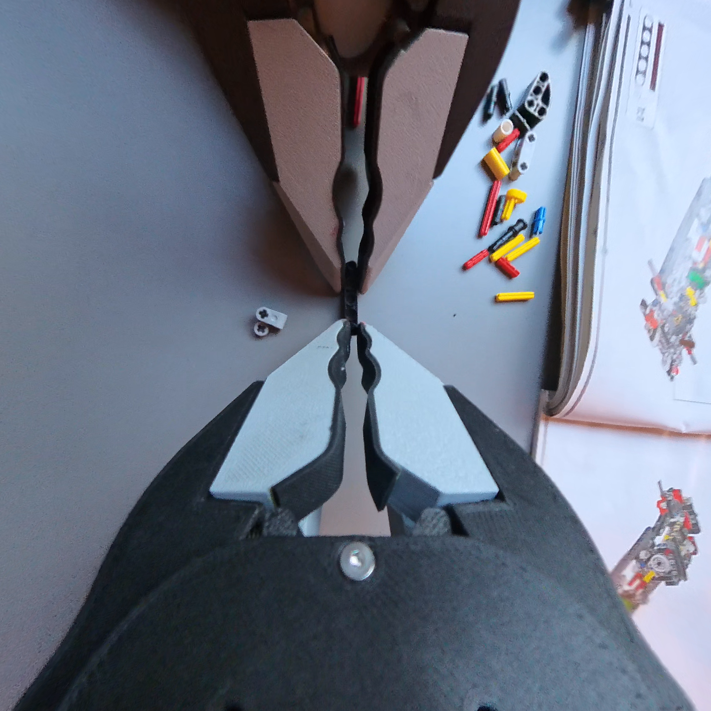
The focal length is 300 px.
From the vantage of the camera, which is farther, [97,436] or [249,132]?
[97,436]

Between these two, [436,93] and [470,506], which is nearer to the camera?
[470,506]

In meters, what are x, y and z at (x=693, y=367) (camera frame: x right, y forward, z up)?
(0.209, 0.185, -0.007)

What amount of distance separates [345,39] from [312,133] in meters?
0.037

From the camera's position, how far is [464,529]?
0.058 meters

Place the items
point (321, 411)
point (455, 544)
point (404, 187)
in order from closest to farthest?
1. point (455, 544)
2. point (321, 411)
3. point (404, 187)

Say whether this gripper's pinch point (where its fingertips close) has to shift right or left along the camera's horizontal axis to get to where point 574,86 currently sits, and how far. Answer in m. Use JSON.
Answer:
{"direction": "right", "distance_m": 0.132}

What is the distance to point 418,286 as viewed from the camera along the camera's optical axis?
17.4 centimetres

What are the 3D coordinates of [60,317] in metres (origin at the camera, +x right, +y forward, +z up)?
(-0.146, 0.147, 0.019)

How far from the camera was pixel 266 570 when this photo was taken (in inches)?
1.91

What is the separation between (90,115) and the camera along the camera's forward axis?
0.143 metres

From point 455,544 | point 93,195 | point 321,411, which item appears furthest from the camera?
point 93,195

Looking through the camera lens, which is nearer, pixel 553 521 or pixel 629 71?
pixel 553 521

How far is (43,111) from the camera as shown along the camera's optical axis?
140 millimetres

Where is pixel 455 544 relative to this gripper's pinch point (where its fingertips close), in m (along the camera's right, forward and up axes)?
(0.018, -0.101, -0.047)

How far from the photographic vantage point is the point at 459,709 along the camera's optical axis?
0.036 metres

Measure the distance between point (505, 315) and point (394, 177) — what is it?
112mm

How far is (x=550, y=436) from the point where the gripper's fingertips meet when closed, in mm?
145

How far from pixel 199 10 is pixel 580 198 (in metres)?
0.197

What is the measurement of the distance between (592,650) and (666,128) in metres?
0.269

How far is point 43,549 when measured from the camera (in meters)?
0.152

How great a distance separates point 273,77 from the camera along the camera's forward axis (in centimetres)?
9.0

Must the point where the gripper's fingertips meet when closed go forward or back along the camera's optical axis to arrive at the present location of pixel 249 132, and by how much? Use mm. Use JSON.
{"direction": "back", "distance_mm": 54}

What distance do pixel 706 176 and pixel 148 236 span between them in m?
0.327

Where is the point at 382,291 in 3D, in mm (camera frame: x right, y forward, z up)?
(16, 171, 37)

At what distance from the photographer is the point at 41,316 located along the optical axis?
0.146m

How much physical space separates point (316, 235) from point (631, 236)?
0.598ft
